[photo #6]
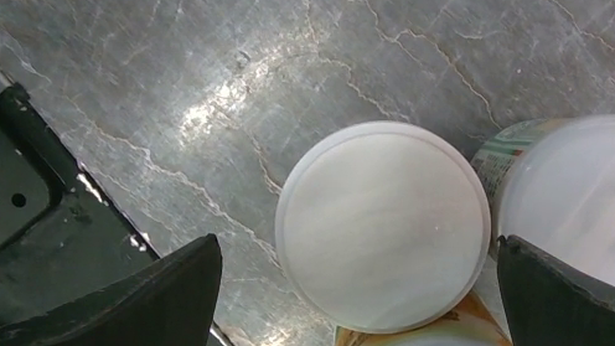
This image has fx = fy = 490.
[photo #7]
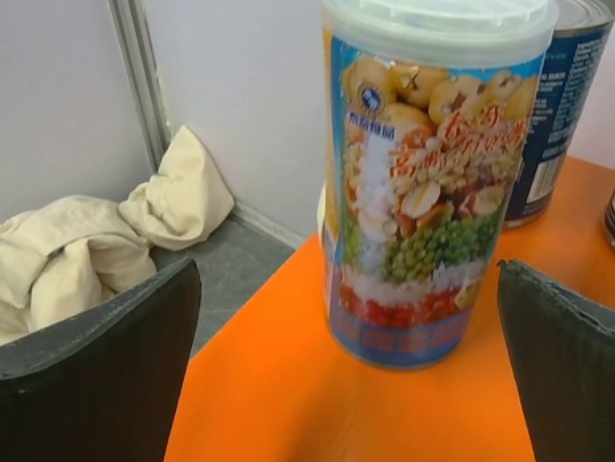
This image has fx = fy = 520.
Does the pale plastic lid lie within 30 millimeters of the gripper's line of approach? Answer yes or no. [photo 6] Yes
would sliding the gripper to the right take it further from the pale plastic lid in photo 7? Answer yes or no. No
